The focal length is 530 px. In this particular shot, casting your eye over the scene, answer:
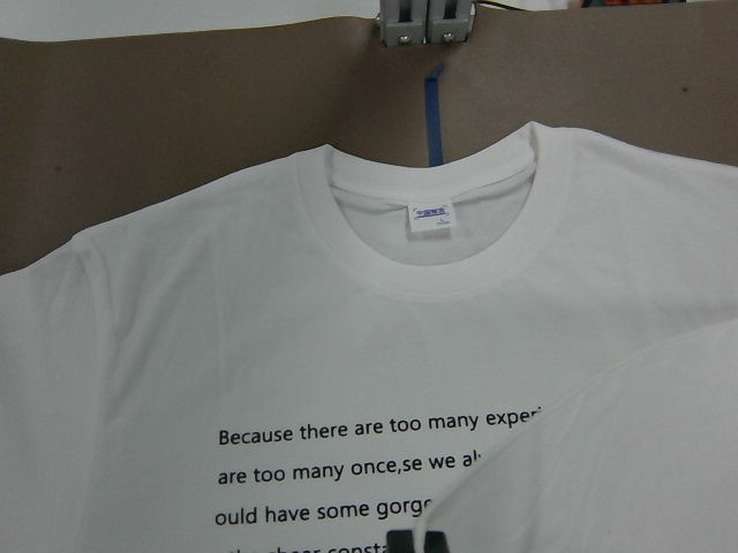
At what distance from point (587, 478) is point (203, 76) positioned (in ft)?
1.255

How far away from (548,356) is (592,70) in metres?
0.220

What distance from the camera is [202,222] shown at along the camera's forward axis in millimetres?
373

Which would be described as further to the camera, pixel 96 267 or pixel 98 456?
pixel 96 267

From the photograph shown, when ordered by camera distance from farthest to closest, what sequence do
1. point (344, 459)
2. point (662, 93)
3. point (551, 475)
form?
point (662, 93) > point (344, 459) > point (551, 475)

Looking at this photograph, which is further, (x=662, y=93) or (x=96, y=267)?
(x=662, y=93)

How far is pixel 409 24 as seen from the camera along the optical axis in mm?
387

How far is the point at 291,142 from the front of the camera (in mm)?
390

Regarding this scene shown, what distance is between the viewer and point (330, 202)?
1.222 feet

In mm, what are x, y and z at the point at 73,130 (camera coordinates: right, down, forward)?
(-224, -109, 401)

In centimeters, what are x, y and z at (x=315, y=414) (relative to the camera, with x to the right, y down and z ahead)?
(-3.4, 8.7, 33.1)

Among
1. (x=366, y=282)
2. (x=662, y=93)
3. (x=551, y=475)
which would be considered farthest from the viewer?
(x=662, y=93)

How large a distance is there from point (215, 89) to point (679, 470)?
40.1cm

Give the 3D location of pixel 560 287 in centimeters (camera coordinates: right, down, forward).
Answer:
(12.5, 0.8, 34.9)

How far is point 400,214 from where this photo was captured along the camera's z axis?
0.369 metres

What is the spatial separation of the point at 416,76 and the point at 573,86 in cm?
11.6

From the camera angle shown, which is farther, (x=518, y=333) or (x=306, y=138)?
(x=306, y=138)

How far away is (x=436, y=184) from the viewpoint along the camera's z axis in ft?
1.225

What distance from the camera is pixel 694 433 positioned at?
30.6 cm

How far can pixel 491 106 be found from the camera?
392mm

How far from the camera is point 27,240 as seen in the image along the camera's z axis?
37.6 cm

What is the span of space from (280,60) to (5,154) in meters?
0.218
